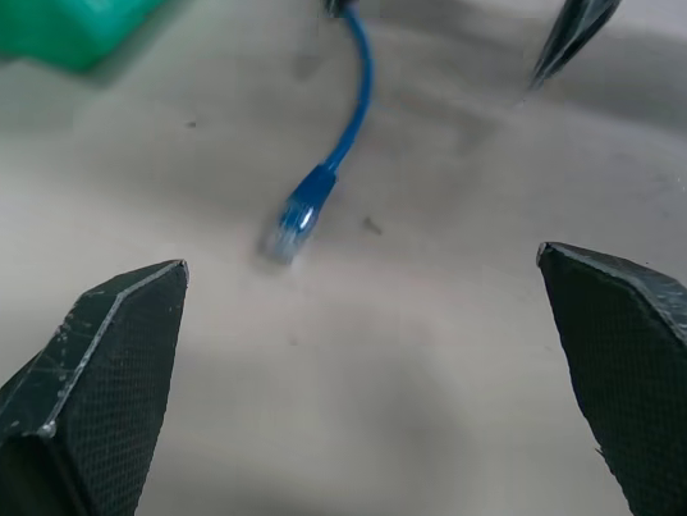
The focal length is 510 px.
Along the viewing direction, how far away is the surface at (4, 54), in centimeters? It's about 20 centimeters away.
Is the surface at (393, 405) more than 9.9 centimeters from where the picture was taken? yes
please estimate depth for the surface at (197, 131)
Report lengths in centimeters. Its depth is about 19 centimeters.
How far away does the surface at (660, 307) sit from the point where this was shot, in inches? Somewhere near 3 inches.
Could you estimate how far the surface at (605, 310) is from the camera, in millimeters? 80 millimeters from the camera.
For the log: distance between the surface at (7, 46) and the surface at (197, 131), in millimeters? About 91 millimeters.
